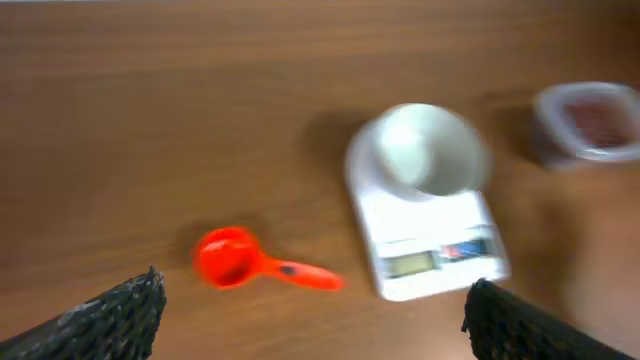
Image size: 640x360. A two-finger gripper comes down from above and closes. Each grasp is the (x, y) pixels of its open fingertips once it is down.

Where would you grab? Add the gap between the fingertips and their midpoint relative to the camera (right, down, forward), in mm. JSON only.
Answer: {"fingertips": [[190, 272], [270, 248]], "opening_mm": 83, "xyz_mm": [-92, 83, 338]}

